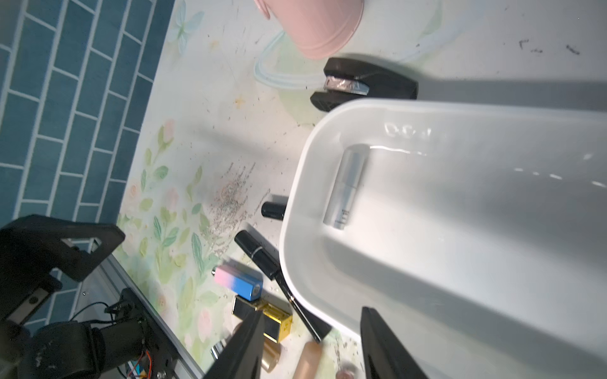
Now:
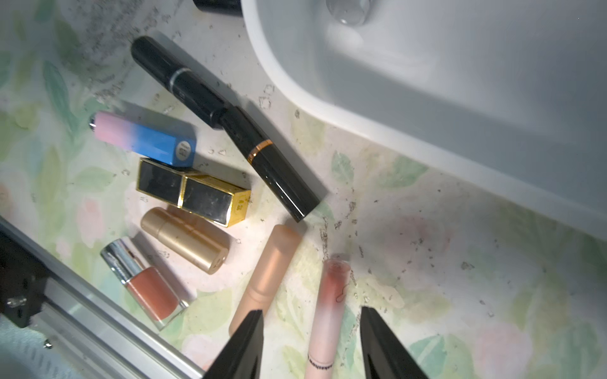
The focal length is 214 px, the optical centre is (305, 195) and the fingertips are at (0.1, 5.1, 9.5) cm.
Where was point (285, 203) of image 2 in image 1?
[310, 331]
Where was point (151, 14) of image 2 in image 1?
[243, 213]
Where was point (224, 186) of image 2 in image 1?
[277, 314]
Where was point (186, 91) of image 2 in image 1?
[258, 261]
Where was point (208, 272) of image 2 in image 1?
[267, 371]
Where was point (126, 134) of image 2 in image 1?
[229, 281]
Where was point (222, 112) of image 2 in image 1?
[276, 273]
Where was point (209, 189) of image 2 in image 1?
[268, 319]
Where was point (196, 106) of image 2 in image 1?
[263, 269]
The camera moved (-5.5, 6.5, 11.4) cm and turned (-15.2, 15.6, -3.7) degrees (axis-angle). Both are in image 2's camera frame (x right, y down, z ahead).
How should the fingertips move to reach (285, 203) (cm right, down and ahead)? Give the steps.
In image 1: (310, 331)
Lens distortion: small, but non-square pixels can throw off triangulation
Depth: about 13.6 cm
Right of the camera = (x - centre x) * depth / focal length = (285 - 305) * 13.6 / 214 = -1.3 cm
Down from the camera = (y - centre y) * depth / focal length = (203 - 195) * 13.6 / 214 = 0.5 cm
From the fingertips = (right, down, depth) - fingertips = (-1.3, 0.5, 13.6) - (0.1, 5.1, 9.5) = (-1.4, -4.6, 4.1) cm
Between the fingers? no
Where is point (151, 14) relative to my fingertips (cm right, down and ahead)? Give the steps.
In image 1: (243, 213)
Lens distortion: small, but non-square pixels can throw off triangulation
Depth: about 16.1 cm
Right of the camera: about -11.7 cm
Down from the camera: about -12.8 cm
From the fingertips = (right, down, depth) - fingertips = (-11.7, -12.8, 16.1) - (0.1, 5.1, 9.5) = (-11.8, -17.9, 6.6) cm
Between the fingers? no
